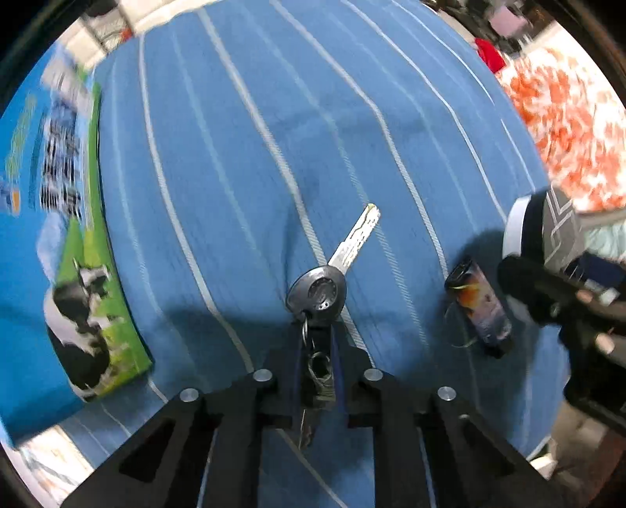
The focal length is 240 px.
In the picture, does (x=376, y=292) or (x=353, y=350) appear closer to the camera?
(x=353, y=350)

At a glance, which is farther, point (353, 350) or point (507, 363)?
point (507, 363)

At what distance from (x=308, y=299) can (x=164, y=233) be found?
0.322 feet

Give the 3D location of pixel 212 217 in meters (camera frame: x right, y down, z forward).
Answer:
(-0.060, -0.028, 0.130)

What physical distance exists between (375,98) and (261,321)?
16.8 cm

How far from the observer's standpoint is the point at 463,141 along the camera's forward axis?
0.140 meters

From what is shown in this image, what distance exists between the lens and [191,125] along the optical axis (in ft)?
0.424

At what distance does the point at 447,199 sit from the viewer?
0.139 metres

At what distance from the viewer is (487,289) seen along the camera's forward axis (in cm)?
12.3

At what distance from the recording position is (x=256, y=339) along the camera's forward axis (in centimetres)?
13.1

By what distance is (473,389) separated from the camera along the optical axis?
139mm

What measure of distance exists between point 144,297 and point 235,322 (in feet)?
0.212

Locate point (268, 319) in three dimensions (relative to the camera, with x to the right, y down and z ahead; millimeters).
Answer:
(-26, 30, 132)

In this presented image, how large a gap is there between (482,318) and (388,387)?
0.102 meters

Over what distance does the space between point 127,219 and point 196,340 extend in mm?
95

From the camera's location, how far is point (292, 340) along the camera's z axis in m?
0.097

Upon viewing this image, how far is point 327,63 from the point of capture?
135mm

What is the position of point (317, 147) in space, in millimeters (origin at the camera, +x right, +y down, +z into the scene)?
(2, -73, 134)

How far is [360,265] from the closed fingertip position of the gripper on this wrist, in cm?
4.4

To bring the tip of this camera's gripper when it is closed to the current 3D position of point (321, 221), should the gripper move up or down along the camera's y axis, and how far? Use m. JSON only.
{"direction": "up", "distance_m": 0.060}

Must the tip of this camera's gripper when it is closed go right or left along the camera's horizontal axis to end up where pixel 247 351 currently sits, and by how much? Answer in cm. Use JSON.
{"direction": "left", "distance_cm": 3.9}

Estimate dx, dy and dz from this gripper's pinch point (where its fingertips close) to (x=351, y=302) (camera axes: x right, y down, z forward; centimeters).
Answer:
(2.1, -1.4, 0.4)

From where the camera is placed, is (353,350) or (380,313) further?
(380,313)

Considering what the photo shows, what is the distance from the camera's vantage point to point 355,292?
13.5 cm

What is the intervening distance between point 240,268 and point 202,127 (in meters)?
0.101
